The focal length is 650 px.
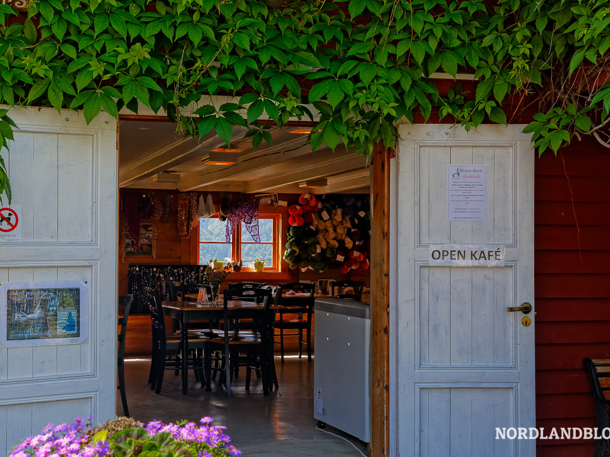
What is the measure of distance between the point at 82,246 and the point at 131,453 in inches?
82.7

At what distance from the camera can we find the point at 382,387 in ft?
12.4

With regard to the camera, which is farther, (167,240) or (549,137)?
(167,240)

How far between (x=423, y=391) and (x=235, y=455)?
2.21 m

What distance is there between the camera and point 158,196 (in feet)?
33.5

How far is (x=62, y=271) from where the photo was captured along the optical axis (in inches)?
133

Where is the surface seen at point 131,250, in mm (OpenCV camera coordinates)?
(-2706, 344, 10114)

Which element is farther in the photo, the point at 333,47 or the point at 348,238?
the point at 348,238

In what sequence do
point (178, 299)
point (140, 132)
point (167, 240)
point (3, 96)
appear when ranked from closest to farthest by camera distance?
point (3, 96)
point (140, 132)
point (178, 299)
point (167, 240)

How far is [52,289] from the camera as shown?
334 centimetres

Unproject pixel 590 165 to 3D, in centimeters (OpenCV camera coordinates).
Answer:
(176, -39, 403)

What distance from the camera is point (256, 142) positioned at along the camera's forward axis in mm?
3566

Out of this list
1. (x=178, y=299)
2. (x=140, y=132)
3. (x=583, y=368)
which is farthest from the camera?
(x=178, y=299)

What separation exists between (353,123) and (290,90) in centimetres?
40

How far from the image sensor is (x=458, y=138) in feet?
12.3

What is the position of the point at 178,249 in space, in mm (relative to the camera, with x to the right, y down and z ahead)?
(-2039, 337, 10456)

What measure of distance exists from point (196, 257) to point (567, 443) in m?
7.51

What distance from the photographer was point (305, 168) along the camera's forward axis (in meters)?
8.36

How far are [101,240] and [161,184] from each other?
6919mm

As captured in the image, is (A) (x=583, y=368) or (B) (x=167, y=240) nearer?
(A) (x=583, y=368)

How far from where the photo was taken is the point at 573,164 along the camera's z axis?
13.2 ft

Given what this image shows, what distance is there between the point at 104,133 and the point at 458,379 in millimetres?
2377

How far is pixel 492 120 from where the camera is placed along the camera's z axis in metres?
3.73
